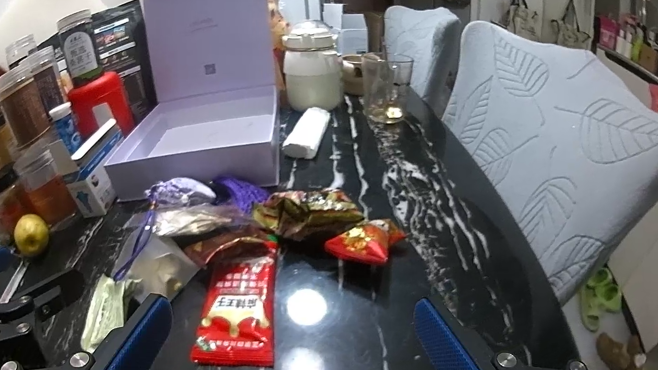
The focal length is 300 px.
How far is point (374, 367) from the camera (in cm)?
17.6
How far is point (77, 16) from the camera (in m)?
0.266
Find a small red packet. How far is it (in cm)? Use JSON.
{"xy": [367, 242], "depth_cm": 21.8}
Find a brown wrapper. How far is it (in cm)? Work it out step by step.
Position in the image: (295, 216)
Endpoints: (305, 191), (310, 235)
Apparent size = √((310 - 305)² + (235 - 191)²) = 44 px
Actual size ≈ 3.7 cm
Depth = focal length × actual size / apparent size = 300 × 3.7 / 44 = 25.2 cm
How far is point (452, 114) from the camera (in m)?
0.469
